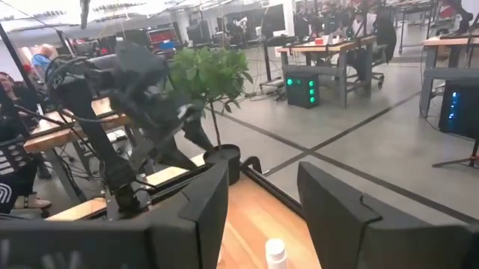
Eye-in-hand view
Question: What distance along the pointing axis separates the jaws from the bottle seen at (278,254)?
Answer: 0.241m in the pointing direction.

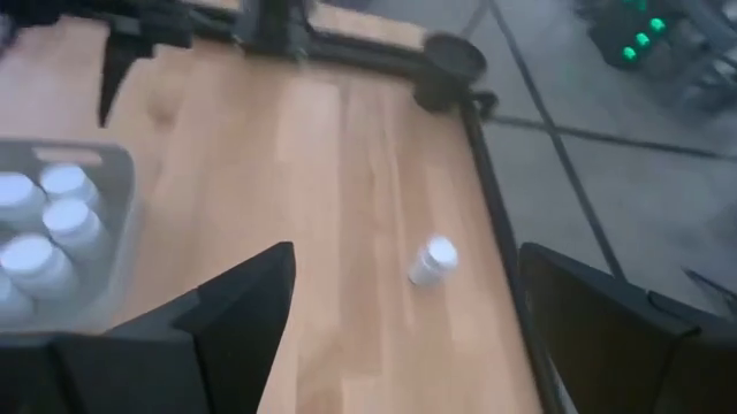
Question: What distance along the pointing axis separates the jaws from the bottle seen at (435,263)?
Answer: 0.293m in the pointing direction.

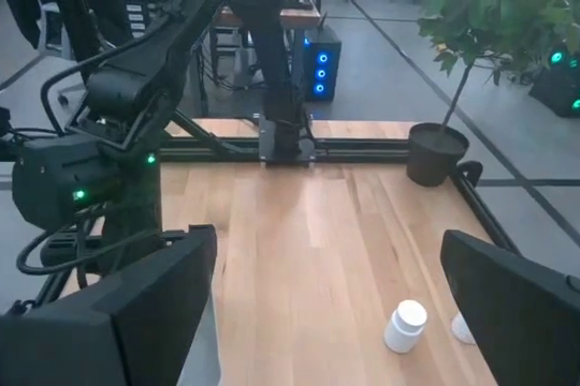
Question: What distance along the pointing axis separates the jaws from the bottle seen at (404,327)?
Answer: 0.250m in the pointing direction.

